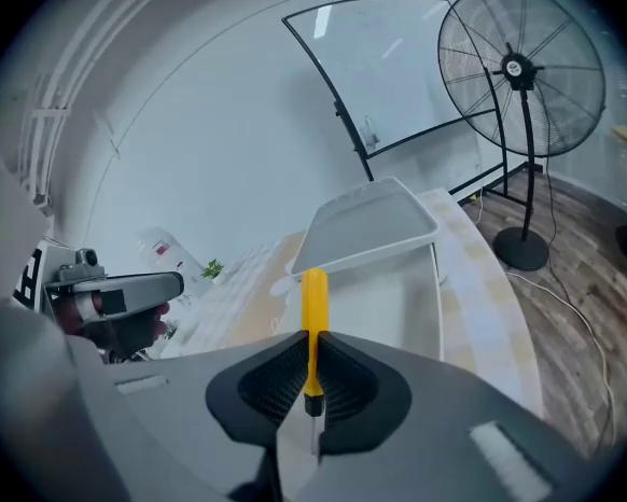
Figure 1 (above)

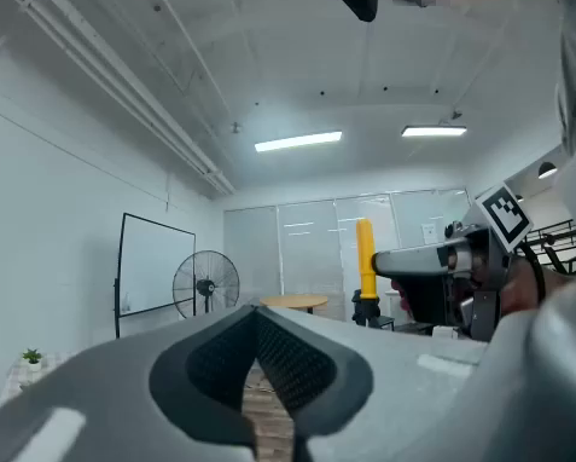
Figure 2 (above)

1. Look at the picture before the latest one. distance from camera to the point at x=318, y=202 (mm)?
1139
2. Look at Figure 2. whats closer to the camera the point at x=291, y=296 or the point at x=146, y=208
point at x=146, y=208
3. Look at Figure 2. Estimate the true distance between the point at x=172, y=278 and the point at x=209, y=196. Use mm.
2095
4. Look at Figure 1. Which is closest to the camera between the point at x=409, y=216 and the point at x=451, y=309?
point at x=451, y=309
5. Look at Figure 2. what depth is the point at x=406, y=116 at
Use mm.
2847
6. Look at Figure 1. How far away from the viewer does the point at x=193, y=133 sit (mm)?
845
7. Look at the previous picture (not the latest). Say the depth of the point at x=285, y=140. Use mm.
932
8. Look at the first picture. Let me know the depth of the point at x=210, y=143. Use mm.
902
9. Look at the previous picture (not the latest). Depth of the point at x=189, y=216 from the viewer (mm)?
1146
